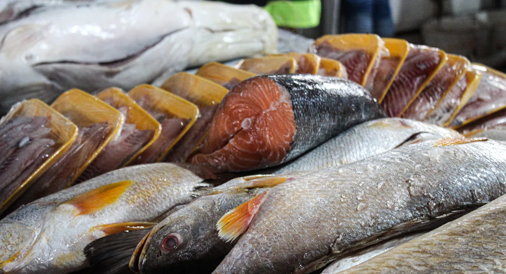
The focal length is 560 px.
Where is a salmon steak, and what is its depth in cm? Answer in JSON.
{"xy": [282, 119], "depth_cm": 77.8}
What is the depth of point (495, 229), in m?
0.544
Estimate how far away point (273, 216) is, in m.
0.598
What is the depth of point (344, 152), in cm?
79.2
